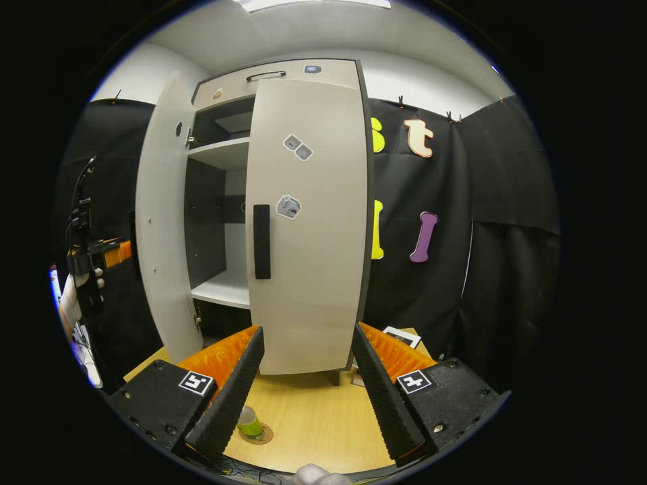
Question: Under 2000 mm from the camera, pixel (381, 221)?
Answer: Yes.

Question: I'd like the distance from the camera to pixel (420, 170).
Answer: 924 mm.

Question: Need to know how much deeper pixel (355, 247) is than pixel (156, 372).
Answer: 388 mm.

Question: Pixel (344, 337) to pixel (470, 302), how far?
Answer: 951 mm.

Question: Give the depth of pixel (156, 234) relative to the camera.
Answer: 371 mm.

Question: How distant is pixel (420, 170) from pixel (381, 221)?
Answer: 408 mm.

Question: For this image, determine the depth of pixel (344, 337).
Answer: 466 mm.

